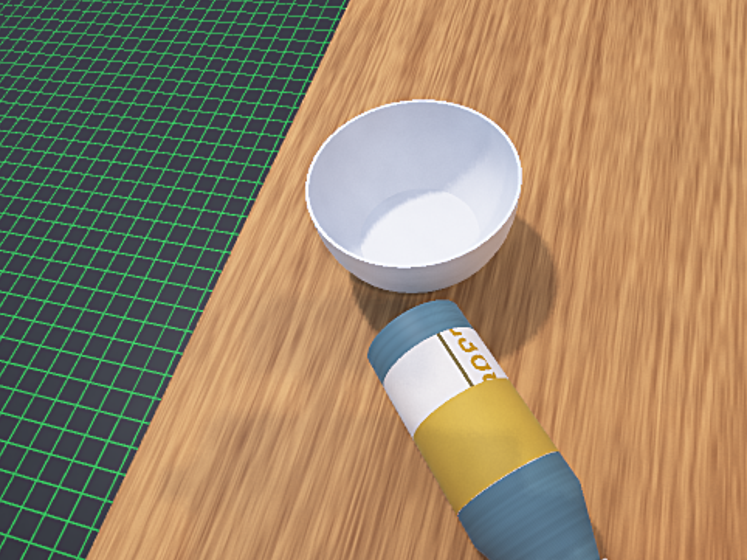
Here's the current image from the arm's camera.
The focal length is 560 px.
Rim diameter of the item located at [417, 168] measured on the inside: 0.09 meters
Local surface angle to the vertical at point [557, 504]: 61°
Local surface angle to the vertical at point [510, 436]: 74°
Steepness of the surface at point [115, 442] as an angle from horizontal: 0°
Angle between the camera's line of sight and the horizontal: 56°
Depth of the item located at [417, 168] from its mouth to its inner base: 0.04 meters
